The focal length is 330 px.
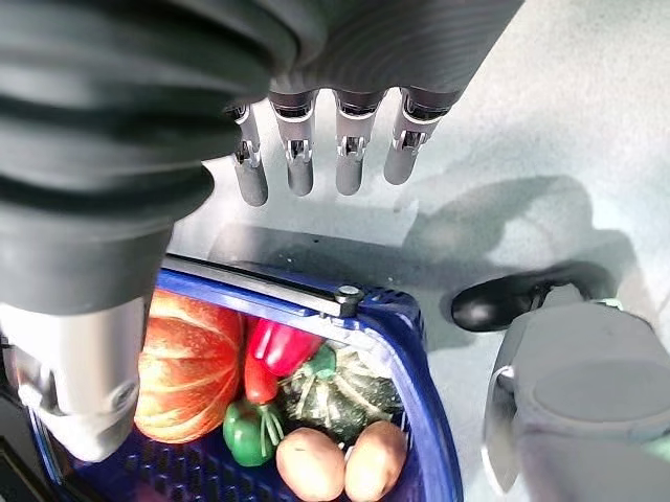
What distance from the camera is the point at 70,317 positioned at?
57 mm

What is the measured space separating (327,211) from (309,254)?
0.299 feet

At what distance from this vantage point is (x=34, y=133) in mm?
42

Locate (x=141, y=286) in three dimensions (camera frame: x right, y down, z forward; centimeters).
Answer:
(-3.5, 0.4, 6.5)

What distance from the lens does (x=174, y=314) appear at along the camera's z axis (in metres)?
0.420

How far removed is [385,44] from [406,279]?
532 mm

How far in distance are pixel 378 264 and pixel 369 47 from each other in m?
0.535

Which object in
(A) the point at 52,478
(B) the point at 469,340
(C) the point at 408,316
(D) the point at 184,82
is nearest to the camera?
(D) the point at 184,82

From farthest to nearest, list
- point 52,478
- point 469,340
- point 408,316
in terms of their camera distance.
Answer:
1. point 469,340
2. point 52,478
3. point 408,316

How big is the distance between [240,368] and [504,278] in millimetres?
420

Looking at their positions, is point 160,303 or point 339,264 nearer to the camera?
point 160,303

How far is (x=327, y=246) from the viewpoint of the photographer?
63.5 centimetres

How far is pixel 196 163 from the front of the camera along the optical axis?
6.2cm

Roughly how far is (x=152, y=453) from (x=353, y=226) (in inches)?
18.51

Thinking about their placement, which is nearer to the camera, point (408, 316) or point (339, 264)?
point (408, 316)

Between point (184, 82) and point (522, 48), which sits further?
point (522, 48)

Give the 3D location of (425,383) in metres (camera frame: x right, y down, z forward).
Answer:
(0.075, 0.083, 0.234)

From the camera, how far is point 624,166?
0.463 m

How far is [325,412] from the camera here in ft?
1.499

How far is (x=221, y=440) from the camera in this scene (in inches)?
19.09

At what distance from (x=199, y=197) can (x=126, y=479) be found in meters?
0.504

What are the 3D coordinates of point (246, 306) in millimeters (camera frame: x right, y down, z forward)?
(-61, 34, 275)

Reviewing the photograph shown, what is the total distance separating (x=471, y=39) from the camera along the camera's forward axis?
0.256 ft
